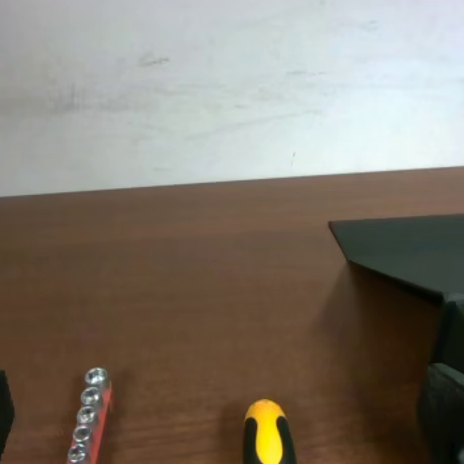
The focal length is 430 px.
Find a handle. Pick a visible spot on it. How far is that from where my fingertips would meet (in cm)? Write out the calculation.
Where the fingertips would meet: at (213, 389), depth ≈ 9.5 cm
Handle: at (267, 440), depth ≈ 23.4 cm
Ahead = object depth − fingertip depth = 23.4 − 9.5 = 13.9 cm
Right of the fingertips ≈ 2.8 cm
Down from the fingertips ≈ 7.7 cm
Total distance = √(ahead² + right² + down²) = √(13.9² + 2.8² + 7.7²) = 16.1 cm
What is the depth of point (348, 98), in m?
0.569
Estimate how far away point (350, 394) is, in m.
0.296
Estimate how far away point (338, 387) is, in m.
0.301
